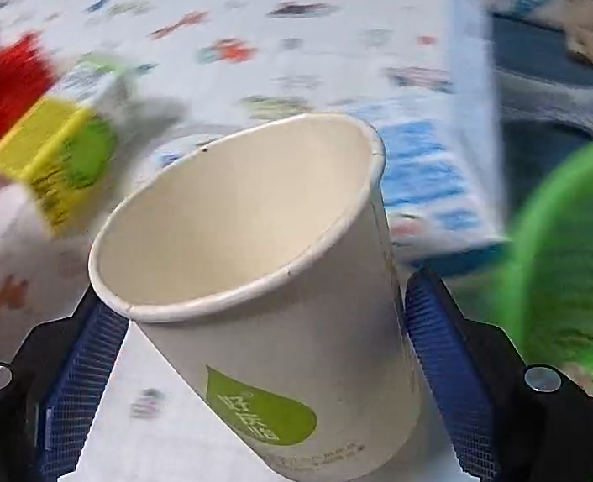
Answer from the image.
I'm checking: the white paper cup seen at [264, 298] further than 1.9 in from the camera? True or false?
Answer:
true
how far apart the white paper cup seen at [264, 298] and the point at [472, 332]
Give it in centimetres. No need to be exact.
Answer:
Estimated: 4 cm.
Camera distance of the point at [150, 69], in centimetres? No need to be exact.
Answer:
38 cm.
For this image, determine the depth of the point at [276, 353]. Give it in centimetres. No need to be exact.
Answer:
9 cm.
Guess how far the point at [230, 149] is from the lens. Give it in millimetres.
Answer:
I'd estimate 135 mm.
